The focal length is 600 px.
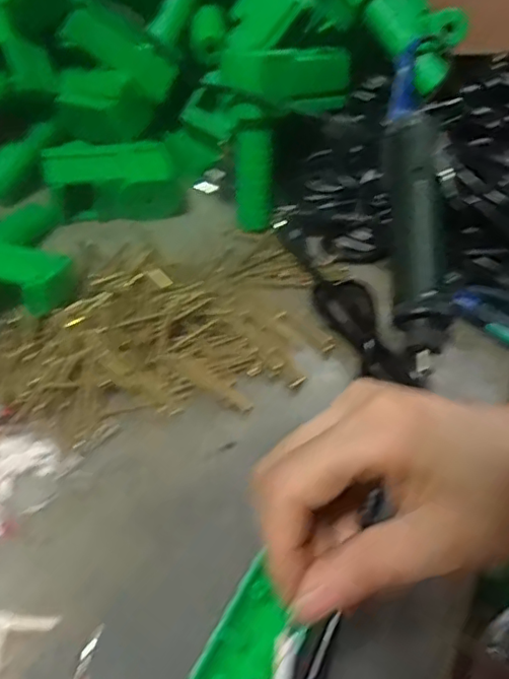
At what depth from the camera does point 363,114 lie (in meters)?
0.550

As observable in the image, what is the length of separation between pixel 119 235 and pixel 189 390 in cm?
19.5

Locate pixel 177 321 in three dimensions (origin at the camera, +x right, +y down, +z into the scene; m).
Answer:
(-0.055, -0.013, 0.426)

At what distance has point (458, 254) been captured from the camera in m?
0.512

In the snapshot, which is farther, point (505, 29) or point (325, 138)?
point (505, 29)

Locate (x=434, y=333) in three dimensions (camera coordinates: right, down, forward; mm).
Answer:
(124, -5, 419)

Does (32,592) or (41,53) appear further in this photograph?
(41,53)

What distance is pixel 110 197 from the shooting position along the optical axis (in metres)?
0.515

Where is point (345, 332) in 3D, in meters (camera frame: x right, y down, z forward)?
(0.069, -0.006, 0.457)

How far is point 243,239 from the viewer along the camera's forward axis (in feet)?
1.757

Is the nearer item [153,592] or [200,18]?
[153,592]

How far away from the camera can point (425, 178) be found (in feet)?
1.521

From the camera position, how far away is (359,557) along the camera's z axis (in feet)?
0.678

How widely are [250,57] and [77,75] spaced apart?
16.2 cm

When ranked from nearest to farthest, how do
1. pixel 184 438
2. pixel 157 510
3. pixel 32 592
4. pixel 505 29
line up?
pixel 32 592
pixel 157 510
pixel 184 438
pixel 505 29

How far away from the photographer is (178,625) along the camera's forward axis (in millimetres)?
296

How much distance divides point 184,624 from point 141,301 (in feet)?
0.716

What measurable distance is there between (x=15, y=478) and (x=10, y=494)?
11 millimetres

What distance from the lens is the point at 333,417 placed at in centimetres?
21.5

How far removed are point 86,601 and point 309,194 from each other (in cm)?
39.4

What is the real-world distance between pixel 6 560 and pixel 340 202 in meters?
0.397

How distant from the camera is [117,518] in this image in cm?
32.7

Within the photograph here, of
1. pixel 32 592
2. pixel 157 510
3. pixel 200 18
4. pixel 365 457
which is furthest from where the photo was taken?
pixel 200 18
